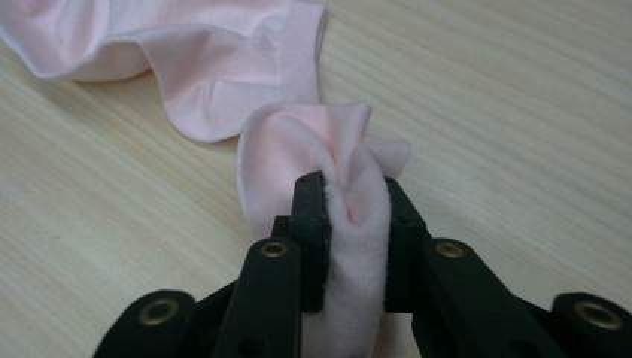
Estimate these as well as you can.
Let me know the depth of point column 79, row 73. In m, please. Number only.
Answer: 0.149
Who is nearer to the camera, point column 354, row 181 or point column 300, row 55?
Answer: point column 354, row 181
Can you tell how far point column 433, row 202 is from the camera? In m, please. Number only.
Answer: 0.142
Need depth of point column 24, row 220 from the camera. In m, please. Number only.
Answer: 0.148
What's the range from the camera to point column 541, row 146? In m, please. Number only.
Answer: 0.147
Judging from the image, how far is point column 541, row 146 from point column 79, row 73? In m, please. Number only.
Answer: 0.215
